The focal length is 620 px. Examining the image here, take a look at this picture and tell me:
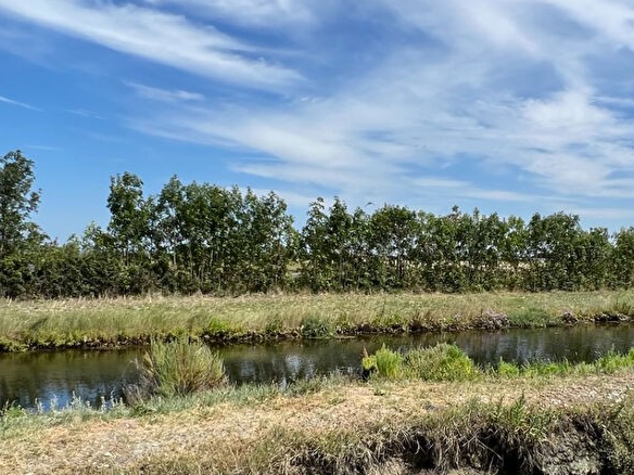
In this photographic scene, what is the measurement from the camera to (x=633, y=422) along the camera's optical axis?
9.35 m

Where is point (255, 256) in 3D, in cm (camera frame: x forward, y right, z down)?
(4340, -381, 155)

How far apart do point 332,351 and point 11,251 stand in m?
25.1

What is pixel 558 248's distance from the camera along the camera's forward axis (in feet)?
165

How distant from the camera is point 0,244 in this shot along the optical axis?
4087 centimetres

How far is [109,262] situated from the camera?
135 ft

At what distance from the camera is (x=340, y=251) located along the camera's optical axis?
149 feet

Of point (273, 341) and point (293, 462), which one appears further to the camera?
point (273, 341)

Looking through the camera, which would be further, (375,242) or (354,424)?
(375,242)

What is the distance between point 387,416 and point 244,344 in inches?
697

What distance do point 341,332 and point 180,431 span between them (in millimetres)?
19758

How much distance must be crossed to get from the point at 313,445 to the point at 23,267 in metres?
35.6

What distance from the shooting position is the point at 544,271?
165 feet

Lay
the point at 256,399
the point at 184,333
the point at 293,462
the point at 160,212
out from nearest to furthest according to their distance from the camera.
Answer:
the point at 293,462 < the point at 256,399 < the point at 184,333 < the point at 160,212

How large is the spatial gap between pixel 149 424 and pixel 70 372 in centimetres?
1233

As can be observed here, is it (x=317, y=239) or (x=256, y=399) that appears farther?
(x=317, y=239)

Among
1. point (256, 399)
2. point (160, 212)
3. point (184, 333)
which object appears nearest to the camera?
point (256, 399)

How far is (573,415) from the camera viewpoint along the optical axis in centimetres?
951

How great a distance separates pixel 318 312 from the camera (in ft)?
95.3

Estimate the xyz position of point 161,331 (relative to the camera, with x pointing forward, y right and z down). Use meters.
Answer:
(26.80, -6.23, 4.07)

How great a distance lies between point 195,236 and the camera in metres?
42.8

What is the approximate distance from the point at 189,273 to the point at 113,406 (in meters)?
32.0

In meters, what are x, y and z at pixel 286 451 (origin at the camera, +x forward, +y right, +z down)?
(7.92, -0.34, 2.77)
